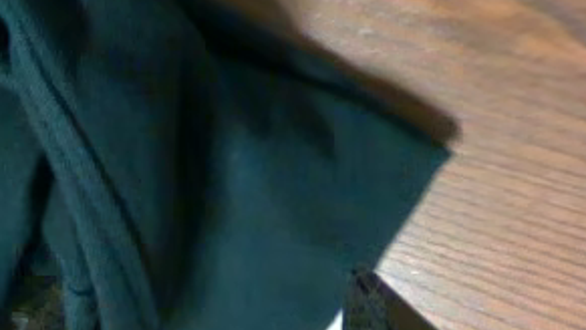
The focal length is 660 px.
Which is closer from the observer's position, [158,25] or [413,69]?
[158,25]

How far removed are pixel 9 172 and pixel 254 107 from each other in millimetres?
75

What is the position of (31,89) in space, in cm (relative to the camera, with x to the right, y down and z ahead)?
(-6.2, -1.7, 14.6)

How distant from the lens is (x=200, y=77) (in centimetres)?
19.0

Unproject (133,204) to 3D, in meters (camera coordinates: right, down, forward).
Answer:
(-0.039, 0.010, 0.158)

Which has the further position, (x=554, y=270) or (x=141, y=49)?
(x=554, y=270)

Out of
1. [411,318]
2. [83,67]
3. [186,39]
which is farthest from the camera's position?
[186,39]

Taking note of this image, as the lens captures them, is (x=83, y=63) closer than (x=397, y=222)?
Yes

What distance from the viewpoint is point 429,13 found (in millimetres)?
208

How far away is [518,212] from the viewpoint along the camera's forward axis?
0.713ft

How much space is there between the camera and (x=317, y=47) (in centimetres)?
21.4

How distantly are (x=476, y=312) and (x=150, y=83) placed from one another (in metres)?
0.131

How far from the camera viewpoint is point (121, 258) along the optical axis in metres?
0.158

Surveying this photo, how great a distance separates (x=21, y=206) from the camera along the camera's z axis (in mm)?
172

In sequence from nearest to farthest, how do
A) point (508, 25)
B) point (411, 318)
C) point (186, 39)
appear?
point (411, 318) → point (186, 39) → point (508, 25)

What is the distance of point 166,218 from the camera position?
0.167 metres

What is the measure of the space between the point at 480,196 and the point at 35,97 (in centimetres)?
14.0

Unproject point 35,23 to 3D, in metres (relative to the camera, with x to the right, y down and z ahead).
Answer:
(-0.060, -0.033, 0.143)

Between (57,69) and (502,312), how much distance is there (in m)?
0.159

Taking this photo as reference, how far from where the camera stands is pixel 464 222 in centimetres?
22.0

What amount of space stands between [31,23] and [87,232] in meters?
0.052

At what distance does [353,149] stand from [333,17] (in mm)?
44

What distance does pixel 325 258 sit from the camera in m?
0.208
